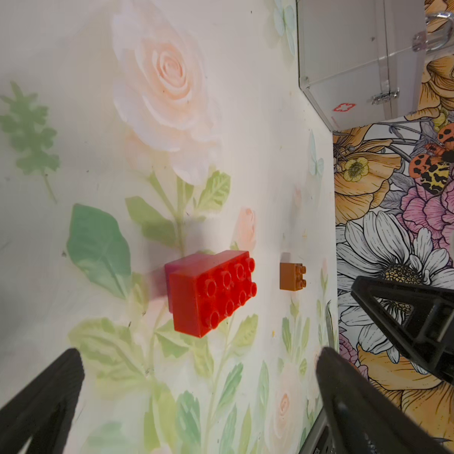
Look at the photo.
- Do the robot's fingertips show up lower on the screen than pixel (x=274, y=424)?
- No.
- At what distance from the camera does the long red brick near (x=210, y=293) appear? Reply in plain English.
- About 14.2 cm.
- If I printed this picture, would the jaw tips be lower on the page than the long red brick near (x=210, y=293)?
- Yes.
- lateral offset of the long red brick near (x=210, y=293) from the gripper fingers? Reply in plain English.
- Something like 0.4 cm right.
